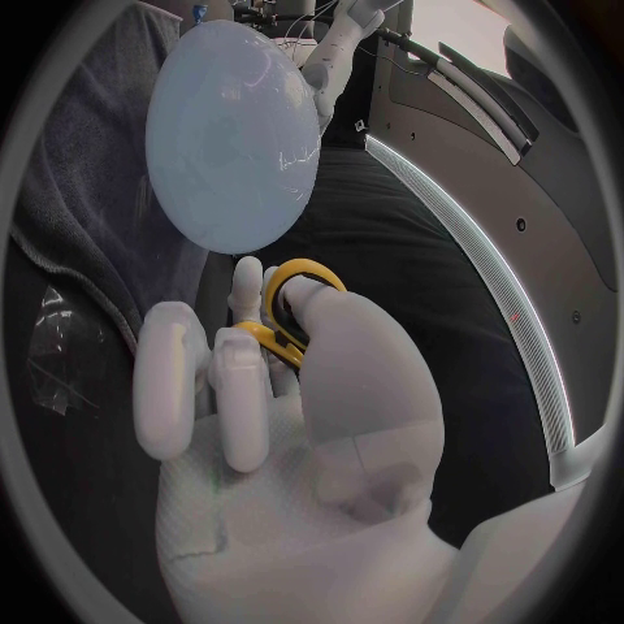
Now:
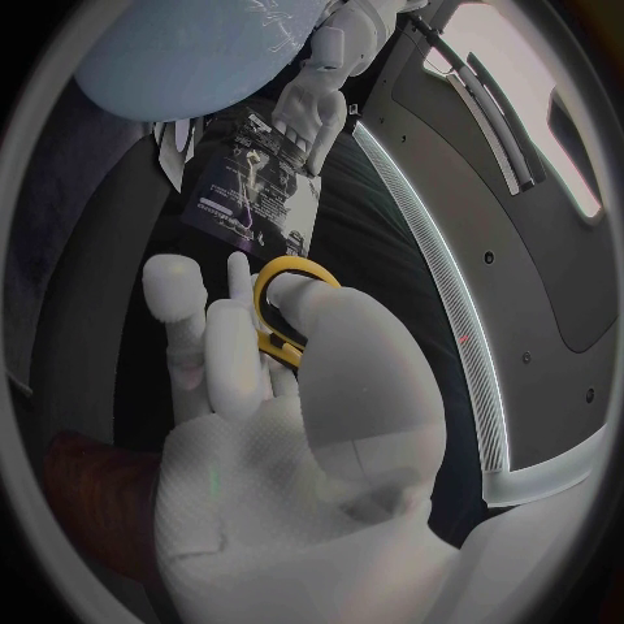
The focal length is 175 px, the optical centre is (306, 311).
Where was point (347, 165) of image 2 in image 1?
[367, 183]
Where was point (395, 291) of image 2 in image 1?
[436, 291]
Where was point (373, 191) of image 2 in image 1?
[398, 199]
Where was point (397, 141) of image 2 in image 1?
[407, 140]
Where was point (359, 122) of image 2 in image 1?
[368, 135]
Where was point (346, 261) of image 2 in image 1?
[384, 278]
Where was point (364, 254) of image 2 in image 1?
[400, 265]
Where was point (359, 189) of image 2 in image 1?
[384, 202]
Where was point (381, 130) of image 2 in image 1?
[391, 135]
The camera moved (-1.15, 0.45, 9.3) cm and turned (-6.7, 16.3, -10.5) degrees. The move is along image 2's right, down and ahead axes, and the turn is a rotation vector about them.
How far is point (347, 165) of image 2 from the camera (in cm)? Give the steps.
In image 1: (367, 183)
Lens distortion: too large to triangulate
Depth ≈ 139.5 cm
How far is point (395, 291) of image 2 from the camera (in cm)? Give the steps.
In image 1: (436, 291)
Lens distortion: too large to triangulate
Depth ≈ 97.0 cm
